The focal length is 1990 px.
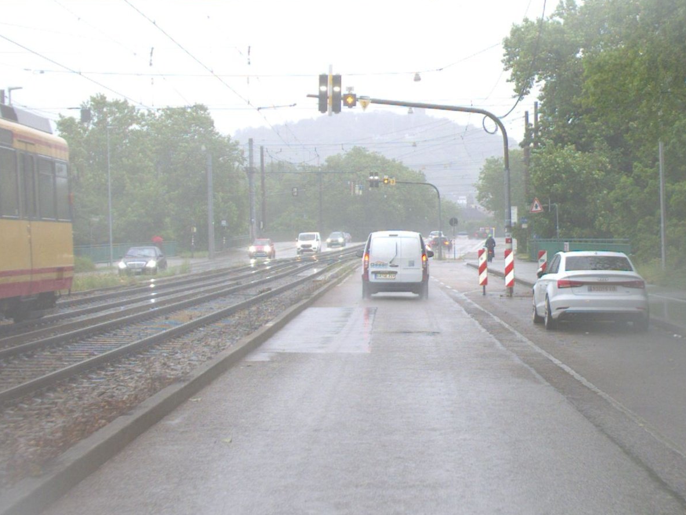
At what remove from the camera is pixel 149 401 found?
56.4ft

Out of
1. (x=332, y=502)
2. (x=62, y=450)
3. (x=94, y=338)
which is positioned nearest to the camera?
(x=332, y=502)

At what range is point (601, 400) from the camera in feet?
62.0

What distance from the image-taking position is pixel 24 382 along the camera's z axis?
2149 centimetres

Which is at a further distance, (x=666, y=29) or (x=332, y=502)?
(x=666, y=29)

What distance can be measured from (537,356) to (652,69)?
33291 millimetres

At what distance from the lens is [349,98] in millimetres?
58690

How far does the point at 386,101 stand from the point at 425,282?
922 cm

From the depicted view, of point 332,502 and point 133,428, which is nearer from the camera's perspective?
point 332,502

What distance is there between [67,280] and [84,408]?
59.2 ft

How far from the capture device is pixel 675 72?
169 ft

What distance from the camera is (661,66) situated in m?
51.0

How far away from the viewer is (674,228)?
72269 mm

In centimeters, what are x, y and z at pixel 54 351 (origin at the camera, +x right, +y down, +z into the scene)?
(-394, 127, 2729)

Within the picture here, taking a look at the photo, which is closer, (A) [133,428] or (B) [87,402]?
(A) [133,428]

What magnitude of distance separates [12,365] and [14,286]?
660 cm

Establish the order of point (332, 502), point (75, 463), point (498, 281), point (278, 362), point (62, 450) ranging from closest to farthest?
point (332, 502) < point (75, 463) < point (62, 450) < point (278, 362) < point (498, 281)

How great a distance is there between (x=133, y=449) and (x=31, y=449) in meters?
0.72

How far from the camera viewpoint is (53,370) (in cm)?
2345

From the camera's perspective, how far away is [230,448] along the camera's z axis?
1446 centimetres

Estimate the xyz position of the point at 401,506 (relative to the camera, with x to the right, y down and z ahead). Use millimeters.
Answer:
(330, 1398, 11211)

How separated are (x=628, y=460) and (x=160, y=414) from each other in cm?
403

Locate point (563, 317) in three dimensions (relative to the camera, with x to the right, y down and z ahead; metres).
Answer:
(3.86, 1.04, 34.67)
